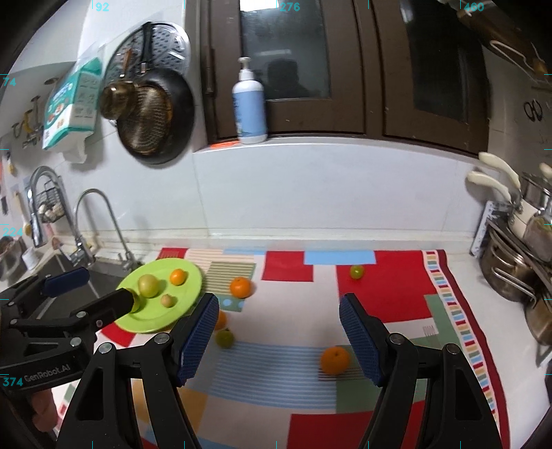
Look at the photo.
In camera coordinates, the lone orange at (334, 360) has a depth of 23.2 centimetres.
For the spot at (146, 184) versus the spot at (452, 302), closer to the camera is the spot at (452, 302).
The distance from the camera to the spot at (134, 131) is 33.7 centimetres.
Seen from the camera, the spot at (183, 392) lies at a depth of 21.7 centimetres.
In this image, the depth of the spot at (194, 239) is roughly 50.4 centimetres.
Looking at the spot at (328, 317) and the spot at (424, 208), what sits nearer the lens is the spot at (328, 317).
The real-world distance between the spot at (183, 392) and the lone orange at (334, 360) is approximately 21.4 centimetres.
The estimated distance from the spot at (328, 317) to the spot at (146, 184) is 51.0 centimetres.
